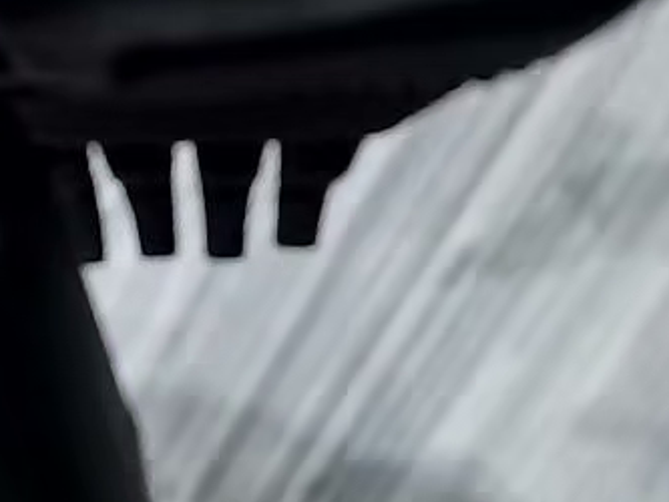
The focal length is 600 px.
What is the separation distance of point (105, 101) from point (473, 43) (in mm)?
40

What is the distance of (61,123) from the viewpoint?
7.2 cm

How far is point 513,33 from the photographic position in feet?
0.210

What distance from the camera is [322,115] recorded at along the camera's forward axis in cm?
7.8

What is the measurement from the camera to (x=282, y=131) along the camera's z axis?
8.2 cm

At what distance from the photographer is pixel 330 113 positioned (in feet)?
0.254

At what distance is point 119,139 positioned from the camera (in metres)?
0.081

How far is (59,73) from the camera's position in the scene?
0.191 ft

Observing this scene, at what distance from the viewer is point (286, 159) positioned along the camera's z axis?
128 mm

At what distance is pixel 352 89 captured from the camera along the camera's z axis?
71 mm

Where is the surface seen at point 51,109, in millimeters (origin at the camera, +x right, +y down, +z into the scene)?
(-33, -17, 67)

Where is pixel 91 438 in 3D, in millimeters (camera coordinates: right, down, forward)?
(-34, 26, 80)

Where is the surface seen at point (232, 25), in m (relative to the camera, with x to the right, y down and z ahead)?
(-0.009, -0.021, 0.055)
